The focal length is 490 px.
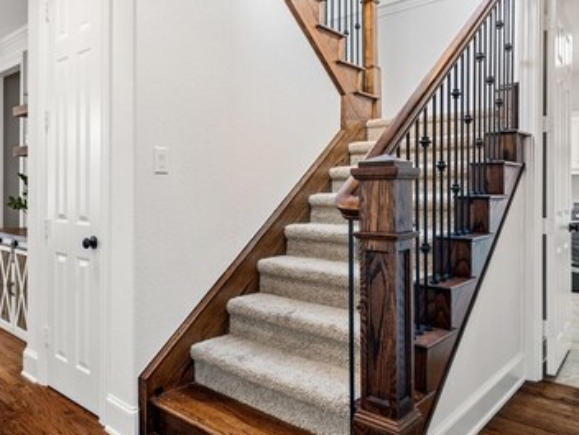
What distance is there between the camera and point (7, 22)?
393cm

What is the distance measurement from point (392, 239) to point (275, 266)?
124cm

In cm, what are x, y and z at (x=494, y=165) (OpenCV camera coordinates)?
(106, -28, 268)

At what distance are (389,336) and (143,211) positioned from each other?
1.19 metres

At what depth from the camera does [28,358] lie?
111 inches

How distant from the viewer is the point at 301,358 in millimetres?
2254

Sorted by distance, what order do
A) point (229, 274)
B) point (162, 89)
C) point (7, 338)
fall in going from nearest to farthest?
point (162, 89)
point (229, 274)
point (7, 338)

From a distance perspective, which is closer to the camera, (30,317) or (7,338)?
(30,317)

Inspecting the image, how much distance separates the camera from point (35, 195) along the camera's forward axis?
8.96 feet

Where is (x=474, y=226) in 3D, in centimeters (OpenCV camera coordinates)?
(90, 4, 251)

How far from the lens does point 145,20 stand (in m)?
2.11

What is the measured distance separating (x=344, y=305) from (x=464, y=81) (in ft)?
4.00

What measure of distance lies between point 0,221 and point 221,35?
3578 mm

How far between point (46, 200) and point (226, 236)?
3.48 feet

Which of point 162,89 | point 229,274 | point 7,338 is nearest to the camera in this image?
point 162,89

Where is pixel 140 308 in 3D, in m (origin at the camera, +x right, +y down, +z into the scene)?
(-0.67, 0.41, 2.17)

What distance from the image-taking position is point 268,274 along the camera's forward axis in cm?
271

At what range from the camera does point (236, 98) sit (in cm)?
258

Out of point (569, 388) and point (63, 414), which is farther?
point (569, 388)

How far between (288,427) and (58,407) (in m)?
1.27

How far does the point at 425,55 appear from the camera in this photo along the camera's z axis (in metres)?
4.21

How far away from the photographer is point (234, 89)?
2570 millimetres

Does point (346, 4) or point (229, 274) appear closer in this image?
point (229, 274)
